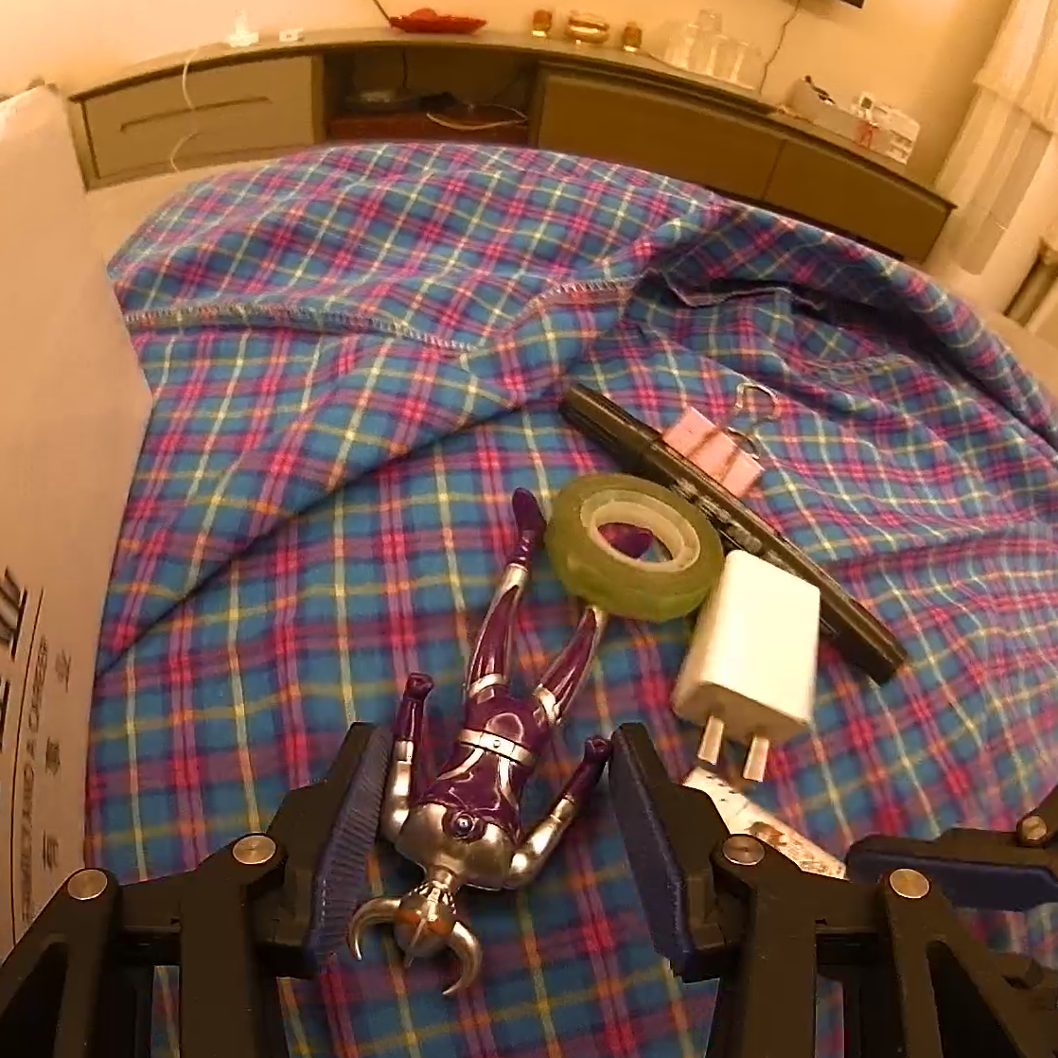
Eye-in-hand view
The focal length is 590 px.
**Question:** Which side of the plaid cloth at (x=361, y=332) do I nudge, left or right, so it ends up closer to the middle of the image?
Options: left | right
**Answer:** left

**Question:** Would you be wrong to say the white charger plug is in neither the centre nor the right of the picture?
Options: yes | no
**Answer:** yes

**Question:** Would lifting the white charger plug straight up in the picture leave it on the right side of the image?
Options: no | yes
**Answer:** yes

